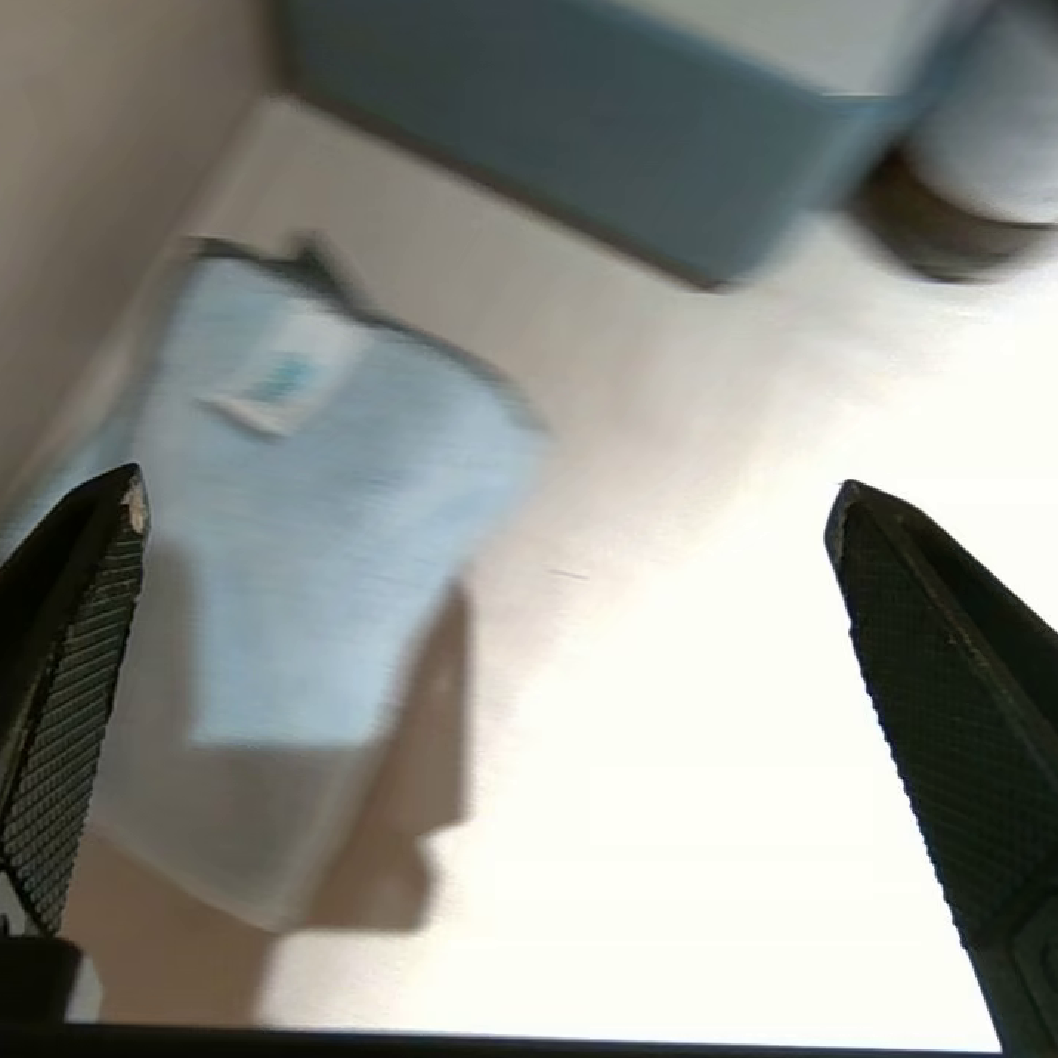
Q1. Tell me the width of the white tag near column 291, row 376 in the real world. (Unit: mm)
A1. roughly 22 millimetres

